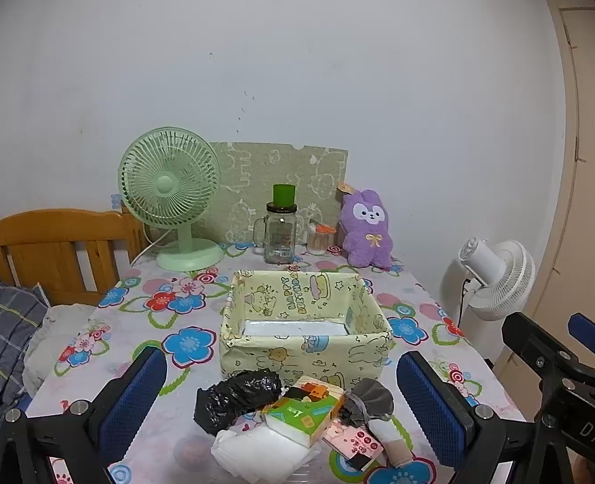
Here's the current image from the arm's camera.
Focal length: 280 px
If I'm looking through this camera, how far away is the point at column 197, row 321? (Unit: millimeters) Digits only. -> 433
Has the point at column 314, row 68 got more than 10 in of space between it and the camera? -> yes
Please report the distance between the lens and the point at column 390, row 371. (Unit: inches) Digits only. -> 14.0
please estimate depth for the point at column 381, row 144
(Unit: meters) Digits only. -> 0.740
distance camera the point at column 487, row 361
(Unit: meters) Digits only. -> 1.169
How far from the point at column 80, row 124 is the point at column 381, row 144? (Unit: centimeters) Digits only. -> 90.1
